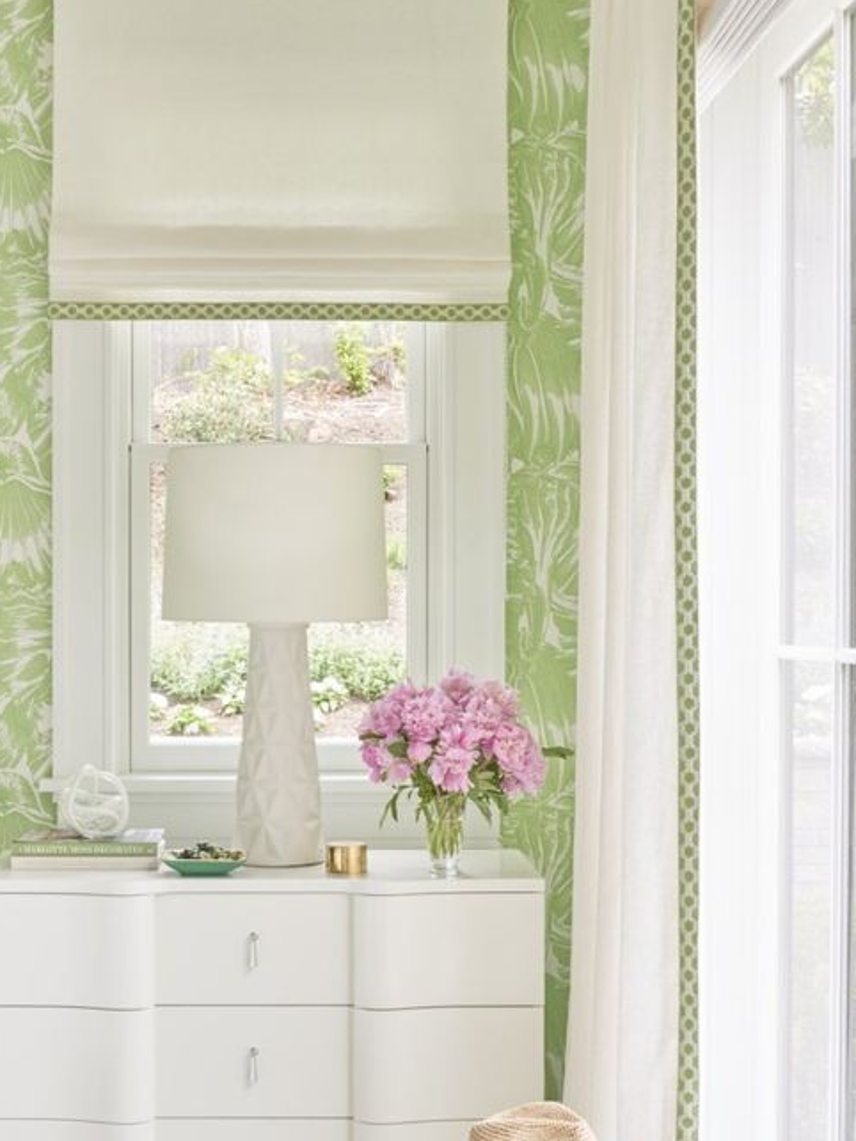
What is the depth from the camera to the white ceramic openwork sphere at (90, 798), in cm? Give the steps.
Opposite edges: (94, 765), (94, 841)
Physical span across the view ≈ 13.8 cm
Apparent span = 841 − 765 = 76 px
Focal length ≈ 1760 px
Distance from the camera = focal length × physical span ÷ apparent span = 1760 × 13.8 ÷ 76 = 319.6 cm
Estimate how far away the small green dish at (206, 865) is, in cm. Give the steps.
Opposite edges: (161, 865), (241, 868)
Physical span across the view ≈ 14.0 cm
Apparent span = √((241 − 161)² + (868 − 865)²) = 80 px
Distance from the camera = focal length × physical span ÷ apparent span = 1760 × 14.0 ÷ 80 = 308.0 cm
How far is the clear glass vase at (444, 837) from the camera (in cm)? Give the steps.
Opposite edges: (444, 795), (444, 878)
Physical span across the view ≈ 14.6 cm
Apparent span = 878 − 795 = 83 px
Distance from the camera = focal length × physical span ÷ apparent span = 1760 × 14.6 ÷ 83 = 309.6 cm
